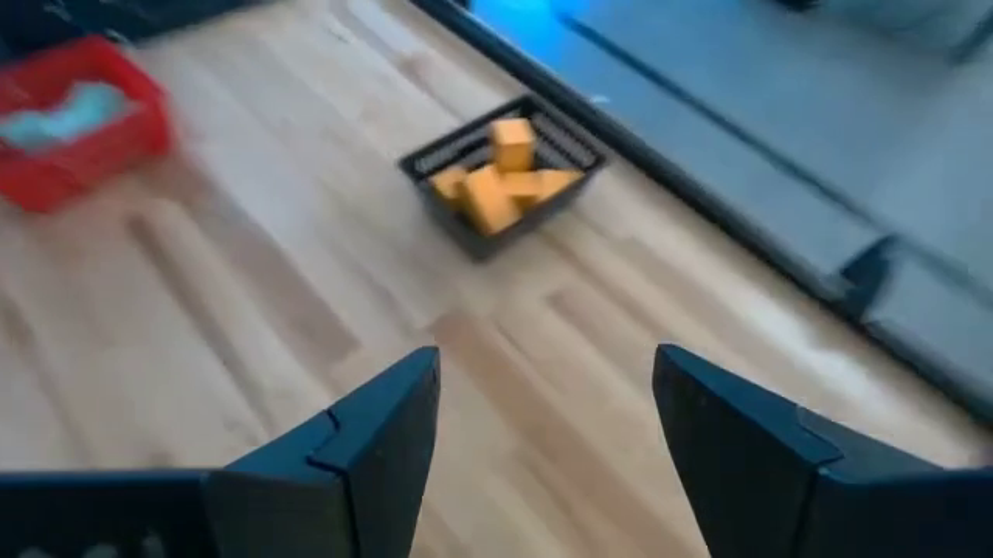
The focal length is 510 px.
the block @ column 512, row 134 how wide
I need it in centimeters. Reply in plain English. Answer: My estimate is 3.7 cm.
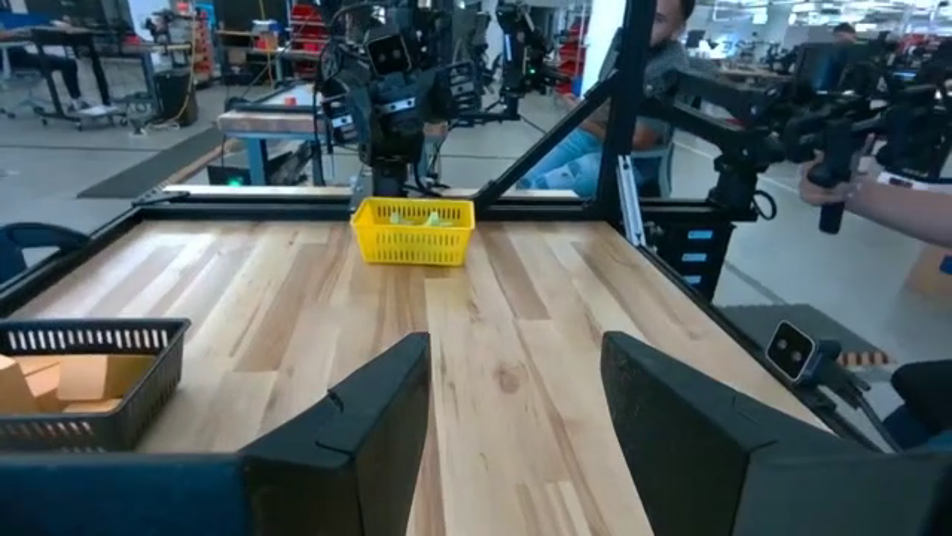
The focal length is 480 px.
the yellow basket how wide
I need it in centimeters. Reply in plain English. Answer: My estimate is 14.3 cm.
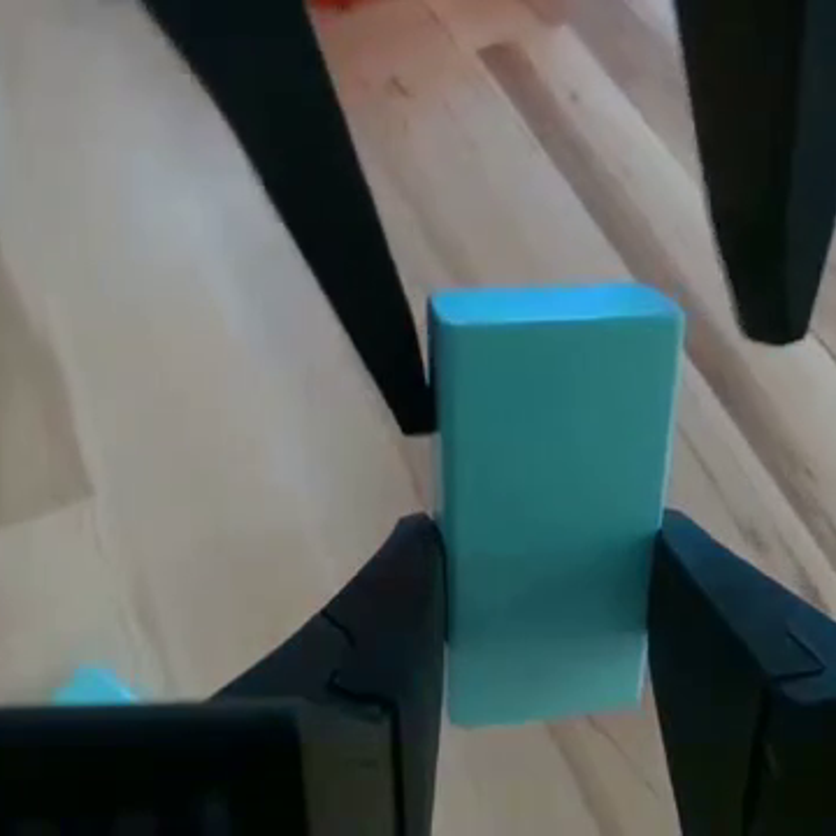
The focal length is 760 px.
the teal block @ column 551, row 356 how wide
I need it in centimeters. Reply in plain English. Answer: My estimate is 3.0 cm.
